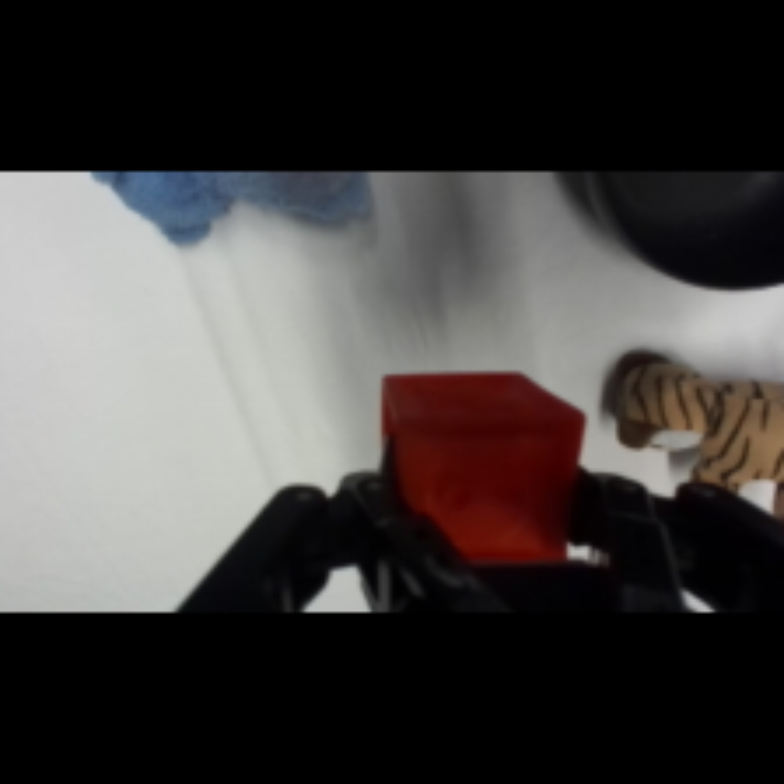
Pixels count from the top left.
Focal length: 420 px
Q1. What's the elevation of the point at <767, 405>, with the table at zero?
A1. 2.2 inches

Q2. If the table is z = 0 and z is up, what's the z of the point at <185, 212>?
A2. 0.6 inches

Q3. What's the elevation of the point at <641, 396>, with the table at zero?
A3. 1.5 inches

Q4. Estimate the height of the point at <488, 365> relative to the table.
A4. 0.0 inches

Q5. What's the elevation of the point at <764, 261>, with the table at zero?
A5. 1.5 inches

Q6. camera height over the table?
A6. 11.8 inches

